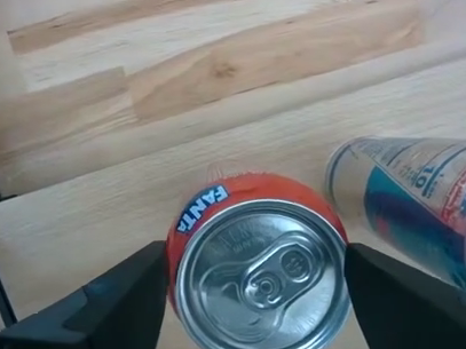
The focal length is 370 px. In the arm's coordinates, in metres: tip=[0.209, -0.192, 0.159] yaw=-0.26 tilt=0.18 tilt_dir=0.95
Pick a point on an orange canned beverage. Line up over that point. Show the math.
Orange canned beverage: at (258, 293)
Spot straight below the gripper: (258, 258)
Error right in the picture: about 0.000 m
Error up in the picture: about -0.011 m
Picture right, in the arm's axes = (cos(yaw), sin(yaw)) = (cos(-0.26), sin(-0.26)) = (0.966, -0.257)
Picture up, in the arm's axes = (-sin(yaw), cos(yaw)) = (0.257, 0.966)
Move = error right * picture right + error up * picture up = 0.000 * (0.966, -0.257) + (-0.011) * (0.257, 0.966) = (-0.003, -0.011) m
Goal = tip + move = (0.209, -0.192) + (-0.003, -0.011) = (0.206, -0.203) m
Length of the move = sqrt((-0.003)^2 + (-0.011)^2) = 0.011 m
Lined up to begin with (within 0.02 m)? 0.011 < 0.02, so yes
